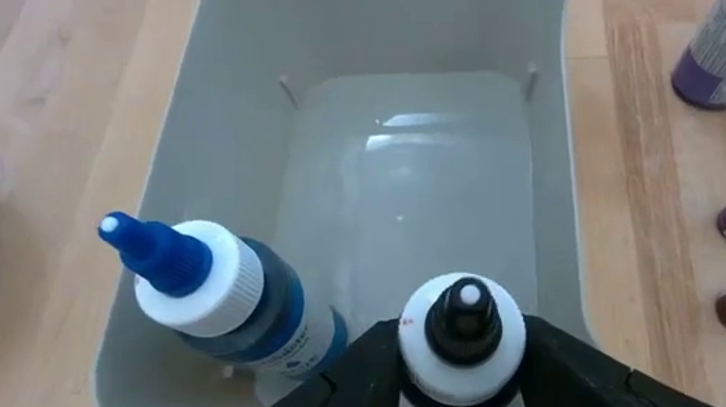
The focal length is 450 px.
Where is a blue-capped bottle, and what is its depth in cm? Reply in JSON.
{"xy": [220, 289], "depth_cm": 10.6}
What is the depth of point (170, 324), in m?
0.105
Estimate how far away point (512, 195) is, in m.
0.211
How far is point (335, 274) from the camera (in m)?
0.206
